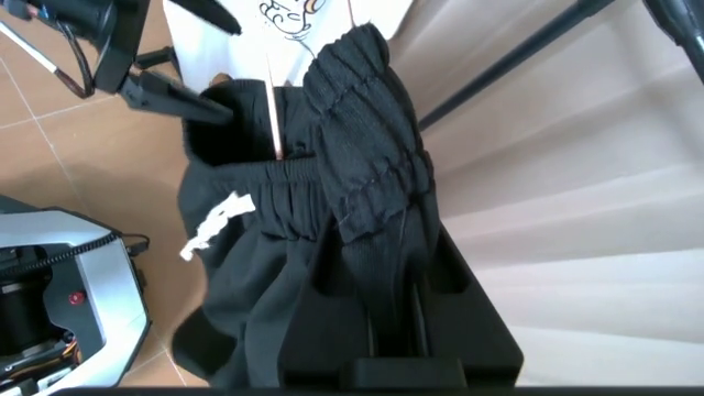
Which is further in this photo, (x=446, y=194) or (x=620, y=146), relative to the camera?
(x=446, y=194)

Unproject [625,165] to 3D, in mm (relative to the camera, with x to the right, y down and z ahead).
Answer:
(484, -63, 620)

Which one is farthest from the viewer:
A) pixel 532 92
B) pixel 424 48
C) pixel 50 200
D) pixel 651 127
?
pixel 50 200

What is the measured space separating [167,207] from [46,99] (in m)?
0.480

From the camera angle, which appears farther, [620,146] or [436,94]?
[436,94]

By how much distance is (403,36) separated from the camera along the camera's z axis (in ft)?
2.823

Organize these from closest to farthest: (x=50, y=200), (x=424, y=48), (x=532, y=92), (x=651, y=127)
(x=651, y=127) < (x=532, y=92) < (x=424, y=48) < (x=50, y=200)

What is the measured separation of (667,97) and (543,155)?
0.232 meters

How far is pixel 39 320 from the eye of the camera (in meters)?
0.813

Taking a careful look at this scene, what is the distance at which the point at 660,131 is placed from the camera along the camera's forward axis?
1.810 feet

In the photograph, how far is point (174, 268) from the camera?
1.144 m

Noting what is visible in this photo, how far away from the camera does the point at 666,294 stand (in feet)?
2.289

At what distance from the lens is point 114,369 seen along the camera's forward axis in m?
0.820

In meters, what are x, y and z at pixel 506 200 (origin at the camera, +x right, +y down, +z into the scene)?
(0.386, -0.001, 0.878)

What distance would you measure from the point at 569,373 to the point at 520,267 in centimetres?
41.1

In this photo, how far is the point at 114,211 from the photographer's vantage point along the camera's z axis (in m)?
1.101

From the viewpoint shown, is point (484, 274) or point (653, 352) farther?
point (484, 274)

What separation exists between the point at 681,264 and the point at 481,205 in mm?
416

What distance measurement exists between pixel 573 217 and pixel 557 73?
315 millimetres

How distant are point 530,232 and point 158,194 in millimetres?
1124

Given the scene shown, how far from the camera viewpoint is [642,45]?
512 millimetres

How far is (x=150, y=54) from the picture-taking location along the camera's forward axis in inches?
48.94

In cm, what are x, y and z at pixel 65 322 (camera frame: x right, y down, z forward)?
(-67.3, 28.6, 82.7)
